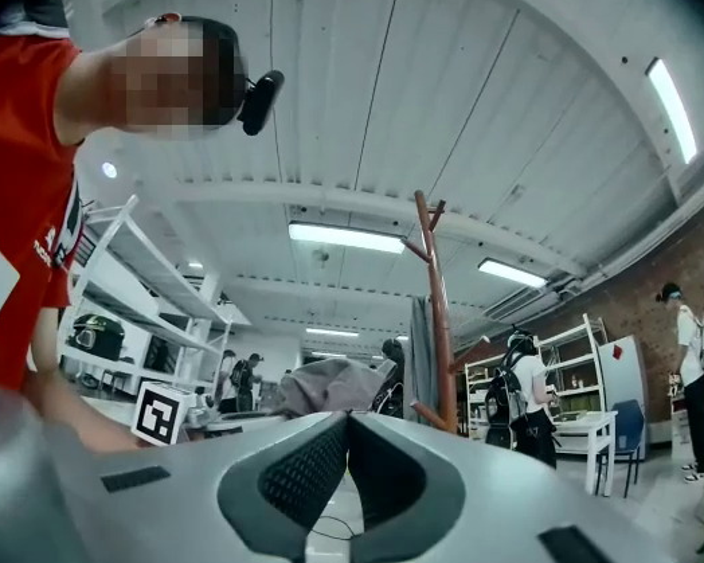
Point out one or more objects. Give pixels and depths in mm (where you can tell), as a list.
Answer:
- coat rack [438,311]: 410 mm
- cap [329,386]

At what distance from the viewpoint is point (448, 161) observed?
4.882 ft

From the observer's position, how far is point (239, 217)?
6.882 feet

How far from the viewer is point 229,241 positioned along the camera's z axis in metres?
2.435

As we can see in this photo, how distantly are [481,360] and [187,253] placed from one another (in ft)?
18.858

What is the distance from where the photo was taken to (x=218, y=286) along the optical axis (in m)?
2.700

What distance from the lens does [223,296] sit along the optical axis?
3.838 metres

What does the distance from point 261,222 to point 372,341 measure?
3057 millimetres

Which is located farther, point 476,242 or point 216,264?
point 216,264

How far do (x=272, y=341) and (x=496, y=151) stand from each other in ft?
15.187

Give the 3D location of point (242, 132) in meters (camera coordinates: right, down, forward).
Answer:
(-0.854, -1.203, 1.339)

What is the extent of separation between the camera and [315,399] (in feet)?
0.779

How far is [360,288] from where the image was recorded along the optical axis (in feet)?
10.826

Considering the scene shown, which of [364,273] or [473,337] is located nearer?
[364,273]

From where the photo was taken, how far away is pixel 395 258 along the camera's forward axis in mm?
2604

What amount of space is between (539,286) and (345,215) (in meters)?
2.637

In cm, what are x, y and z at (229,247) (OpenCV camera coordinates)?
(-167.3, -48.9, 254.8)

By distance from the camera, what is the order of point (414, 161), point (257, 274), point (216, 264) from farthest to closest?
1. point (257, 274)
2. point (216, 264)
3. point (414, 161)
